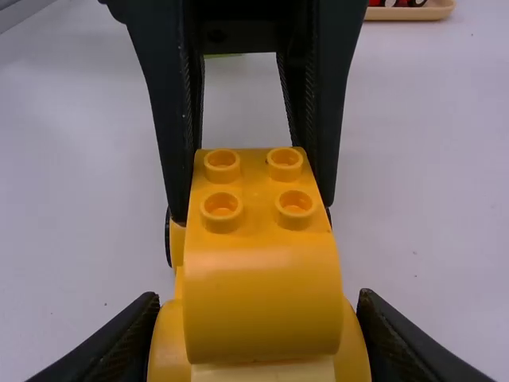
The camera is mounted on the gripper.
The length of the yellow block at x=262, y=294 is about 53 mm.
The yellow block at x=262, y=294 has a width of 33 mm.
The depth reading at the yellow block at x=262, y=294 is 64 mm.
